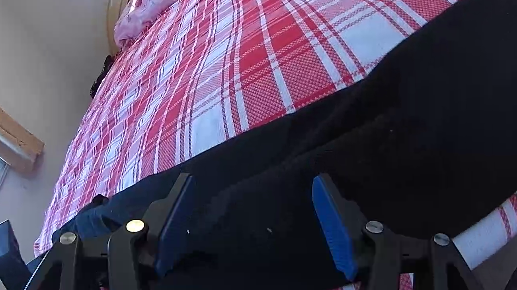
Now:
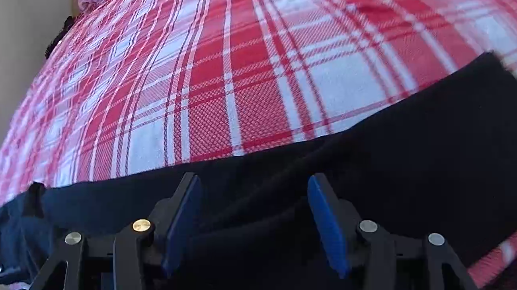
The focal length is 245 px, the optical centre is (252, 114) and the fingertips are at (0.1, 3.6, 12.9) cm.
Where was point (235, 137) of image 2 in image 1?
[287, 99]
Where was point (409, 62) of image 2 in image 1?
[421, 9]
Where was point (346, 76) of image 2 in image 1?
[370, 32]
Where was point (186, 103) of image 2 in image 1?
[238, 86]
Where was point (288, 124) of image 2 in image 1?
[330, 78]
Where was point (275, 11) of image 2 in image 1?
[302, 1]
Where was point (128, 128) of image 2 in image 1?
[188, 120]
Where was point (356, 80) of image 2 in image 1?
[379, 33]
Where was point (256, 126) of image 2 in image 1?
[303, 87]
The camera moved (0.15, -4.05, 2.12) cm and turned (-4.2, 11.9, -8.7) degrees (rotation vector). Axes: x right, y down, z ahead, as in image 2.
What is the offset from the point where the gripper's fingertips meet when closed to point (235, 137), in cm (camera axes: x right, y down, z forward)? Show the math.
In image 1: (287, 99)
Lens distortion: small
Without the rotation = (287, 99) rotated by (4.2, -11.9, 8.7) degrees = (239, 83)
Disparity in y = 83 - 137 = -54 px
Pixels from centre = 83 - 114 = -31 px
Depth = (focal length × move down - pixels from centre × move ahead) / disparity = (245 × (-4.05) - (-31) × 2.12) / (-54) = (-992.25 - (-65.72)) / (-54) = -926.53 / (-54) = 17.2 cm
Right of the camera = (x - centre x) × depth / focal length = (235 - 252) × 17.2 / 245 = -1.2 cm
Down from the camera = (y - centre y) × depth / focal length = (137 - 114) × 17.2 / 245 = 1.6 cm
Offset = (right, down, depth) - fingertips = (-1.2, 1.6, 17.2) - (0.1, 3.6, 12.9) = (-1.3, -2.0, 4.3) cm
Between the fingers? no
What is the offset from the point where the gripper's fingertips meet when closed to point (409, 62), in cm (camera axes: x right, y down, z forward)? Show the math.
In image 1: (421, 9)
Lens distortion: too large to triangulate
Estimated depth ≈ 15.1 cm
Right of the camera ≈ 11.6 cm
Down from the camera ≈ -3.8 cm
Offset = (right, down, depth) - fingertips = (11.6, -3.8, 15.1) - (0.1, 3.6, 12.9) = (11.5, -7.4, 2.2) cm
Between the fingers? no
